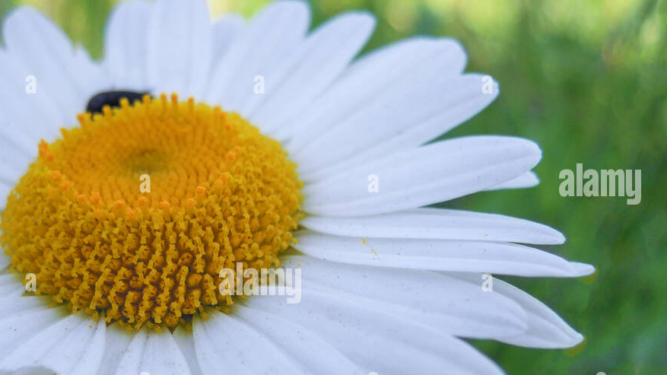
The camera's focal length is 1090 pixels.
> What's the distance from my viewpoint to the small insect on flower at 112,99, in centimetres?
approximately 7.4 cm
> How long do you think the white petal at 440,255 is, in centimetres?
approximately 1.6 cm
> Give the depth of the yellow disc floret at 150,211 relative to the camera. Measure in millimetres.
approximately 62 mm
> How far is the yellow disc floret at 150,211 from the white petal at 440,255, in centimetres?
approximately 1.6 cm
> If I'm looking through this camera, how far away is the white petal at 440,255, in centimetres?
approximately 5.9 cm
